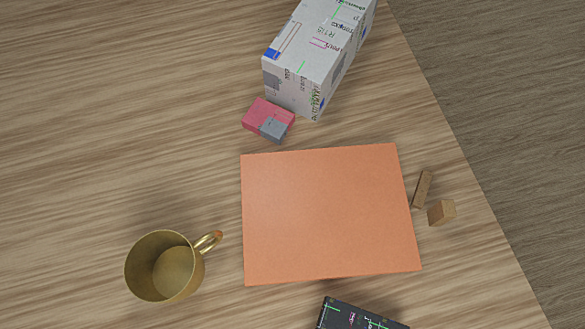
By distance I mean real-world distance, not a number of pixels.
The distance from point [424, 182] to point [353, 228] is 14.3 centimetres.
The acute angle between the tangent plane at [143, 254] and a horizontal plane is 86°.
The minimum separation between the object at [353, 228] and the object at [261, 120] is 2.1 centimetres.
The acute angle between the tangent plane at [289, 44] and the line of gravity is 90°.
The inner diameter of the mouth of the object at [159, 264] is 9.0 centimetres.
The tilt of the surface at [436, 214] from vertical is 0°.
